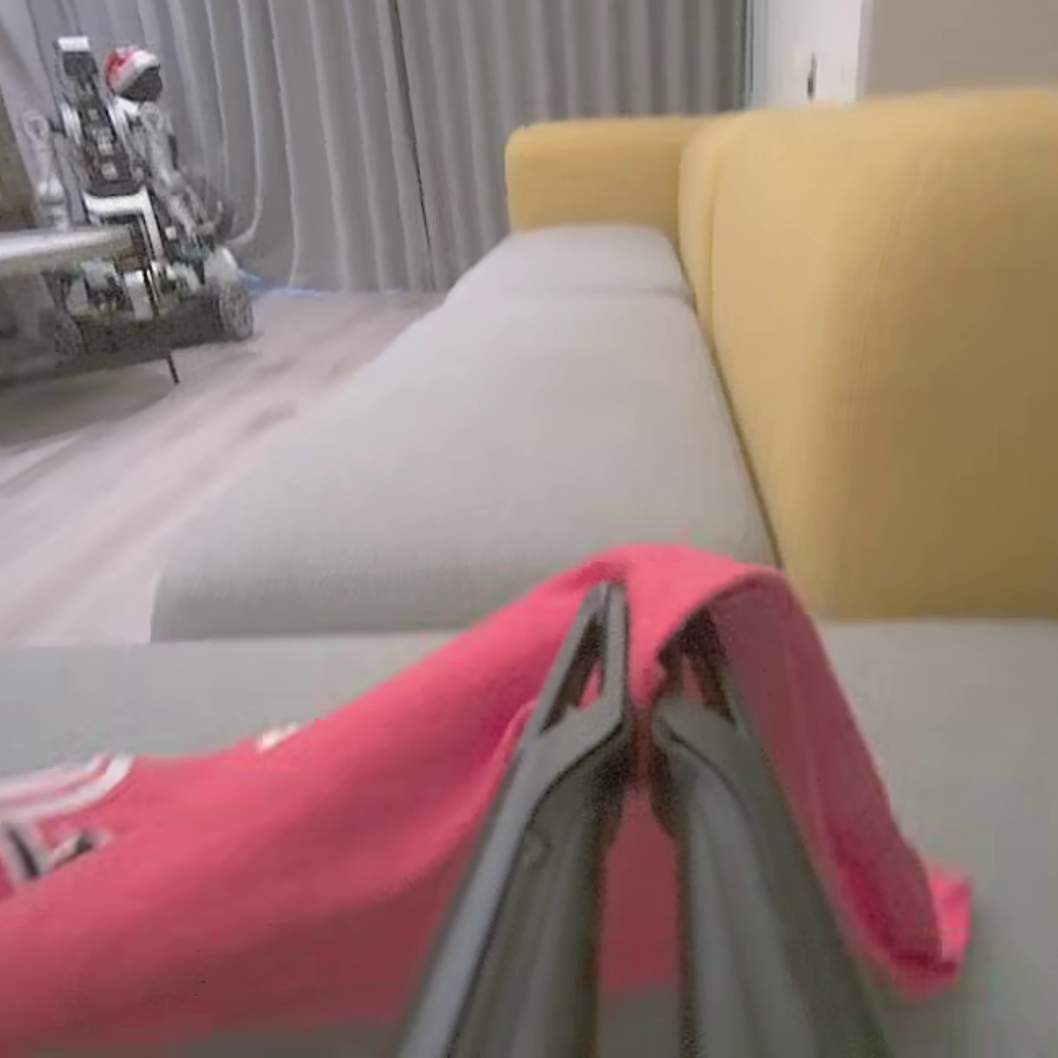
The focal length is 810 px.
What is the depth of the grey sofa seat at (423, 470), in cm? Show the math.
Real span ≈ 60.2 cm
Opposite edges: (199, 518), (725, 407)
Span in pixels = √((725 - 199)² + (518 - 407)²) = 538 px
Depth = focal length × real span / span in pixels = 810 × 60.2 / 538 = 90.6 cm
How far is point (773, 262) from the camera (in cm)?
83.4
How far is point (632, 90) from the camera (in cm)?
343.0
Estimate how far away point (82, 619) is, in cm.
127.6
